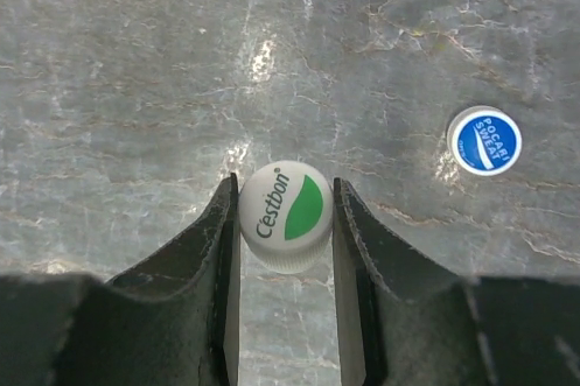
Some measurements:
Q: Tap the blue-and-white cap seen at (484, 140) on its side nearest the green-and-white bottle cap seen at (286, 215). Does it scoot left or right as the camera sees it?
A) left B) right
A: B)
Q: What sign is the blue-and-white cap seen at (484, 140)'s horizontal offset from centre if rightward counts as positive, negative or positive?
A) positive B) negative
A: A)
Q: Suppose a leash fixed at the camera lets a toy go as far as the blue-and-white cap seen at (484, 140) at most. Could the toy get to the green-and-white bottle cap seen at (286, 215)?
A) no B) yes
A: B)
